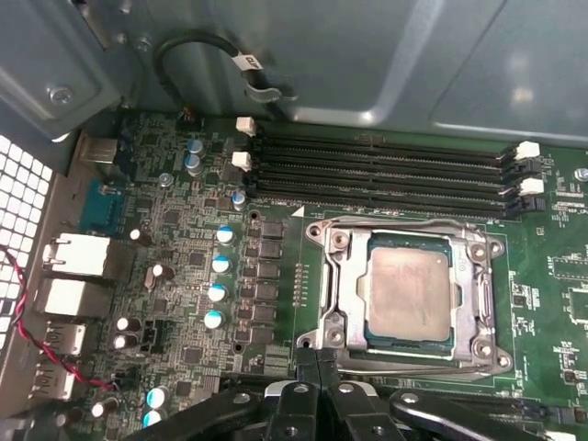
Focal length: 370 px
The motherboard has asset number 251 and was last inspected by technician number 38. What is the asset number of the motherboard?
The asset number of the motherboard is 251.
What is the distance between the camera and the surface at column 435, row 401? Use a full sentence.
The distance between the lens and the surface at column 435, row 401 is 4.0 inches.
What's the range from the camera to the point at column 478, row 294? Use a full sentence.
The point at column 478, row 294 is at a depth of 6.9 inches.
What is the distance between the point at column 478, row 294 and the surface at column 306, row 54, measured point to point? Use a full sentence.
Measured point to point, the point at column 478, row 294 and the surface at column 306, row 54 are 5.5 inches apart.
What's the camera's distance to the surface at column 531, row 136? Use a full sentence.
Relative to the camera, the surface at column 531, row 136 sits at a depth of 7.9 inches.
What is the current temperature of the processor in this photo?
The temperature of the processor cannot be determined from the photo.
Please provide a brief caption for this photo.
A gripper is positioned over a green computer motherboard with an exposed processor and a bank of black memory slots.
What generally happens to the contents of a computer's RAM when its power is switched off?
The contents of RAM are generally lost when the power is switched off, because it is volatile memory.
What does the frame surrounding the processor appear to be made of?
The frame surrounding the processor appears to be made of metal.
